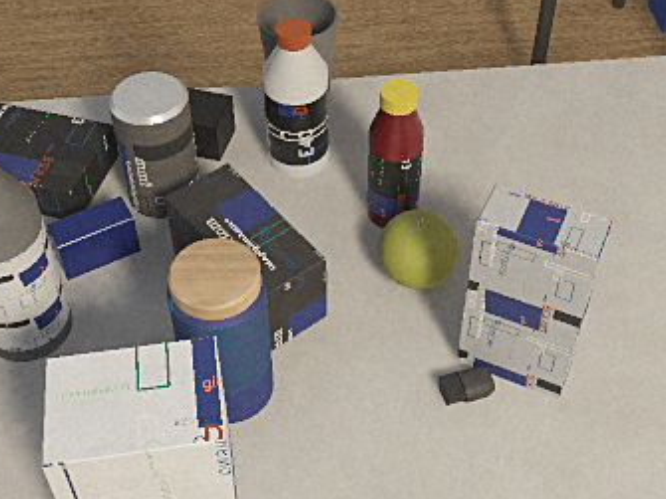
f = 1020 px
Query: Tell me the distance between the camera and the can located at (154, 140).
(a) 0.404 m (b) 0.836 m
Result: (b) 0.836 m
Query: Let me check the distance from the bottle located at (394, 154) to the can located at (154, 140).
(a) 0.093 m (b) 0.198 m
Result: (b) 0.198 m
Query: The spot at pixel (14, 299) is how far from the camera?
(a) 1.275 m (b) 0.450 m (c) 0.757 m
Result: (c) 0.757 m
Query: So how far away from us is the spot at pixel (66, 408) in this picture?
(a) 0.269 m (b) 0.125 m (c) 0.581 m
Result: (c) 0.581 m
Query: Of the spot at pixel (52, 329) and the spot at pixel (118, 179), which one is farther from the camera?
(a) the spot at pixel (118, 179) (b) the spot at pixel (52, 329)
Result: (a) the spot at pixel (118, 179)
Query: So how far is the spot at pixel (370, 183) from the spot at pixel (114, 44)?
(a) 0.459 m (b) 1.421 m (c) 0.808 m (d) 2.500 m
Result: (b) 1.421 m
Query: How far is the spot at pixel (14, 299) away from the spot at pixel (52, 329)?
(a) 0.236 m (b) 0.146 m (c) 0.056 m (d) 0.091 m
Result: (c) 0.056 m
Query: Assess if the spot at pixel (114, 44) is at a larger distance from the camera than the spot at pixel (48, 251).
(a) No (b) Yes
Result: (b) Yes
